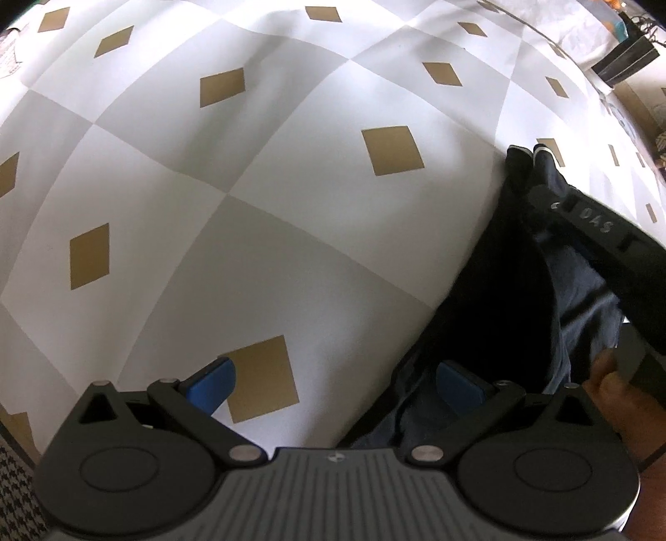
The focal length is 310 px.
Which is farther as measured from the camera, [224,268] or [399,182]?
[399,182]

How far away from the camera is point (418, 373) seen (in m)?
0.17

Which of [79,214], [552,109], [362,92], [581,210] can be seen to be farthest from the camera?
[552,109]

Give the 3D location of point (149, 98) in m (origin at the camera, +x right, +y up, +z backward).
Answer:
(-0.160, 0.166, -0.195)

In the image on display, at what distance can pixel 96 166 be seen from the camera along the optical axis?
17.8 cm

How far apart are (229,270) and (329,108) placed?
5.51 inches

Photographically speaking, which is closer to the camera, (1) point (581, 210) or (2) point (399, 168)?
(1) point (581, 210)

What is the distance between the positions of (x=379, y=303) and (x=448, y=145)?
14.2cm

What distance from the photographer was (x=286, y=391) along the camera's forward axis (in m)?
0.17

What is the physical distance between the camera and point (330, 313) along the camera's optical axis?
6.94 inches

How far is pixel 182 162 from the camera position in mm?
191

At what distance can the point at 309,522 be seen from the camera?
0.04 metres

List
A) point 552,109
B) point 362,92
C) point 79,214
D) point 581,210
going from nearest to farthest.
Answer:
point 581,210, point 79,214, point 362,92, point 552,109

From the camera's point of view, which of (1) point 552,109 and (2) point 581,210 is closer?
(2) point 581,210

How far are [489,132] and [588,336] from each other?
0.685 ft

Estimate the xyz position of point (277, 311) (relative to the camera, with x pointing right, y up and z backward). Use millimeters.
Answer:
(-32, -11, -172)

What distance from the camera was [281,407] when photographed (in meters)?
0.16

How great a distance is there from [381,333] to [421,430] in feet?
0.21

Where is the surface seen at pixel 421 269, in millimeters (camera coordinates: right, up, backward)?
(54, 13, -190)

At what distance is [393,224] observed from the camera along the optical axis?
0.19 m

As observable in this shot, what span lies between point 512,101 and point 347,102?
24.3 centimetres

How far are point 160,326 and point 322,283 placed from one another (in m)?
0.10

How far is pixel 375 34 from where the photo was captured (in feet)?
0.90
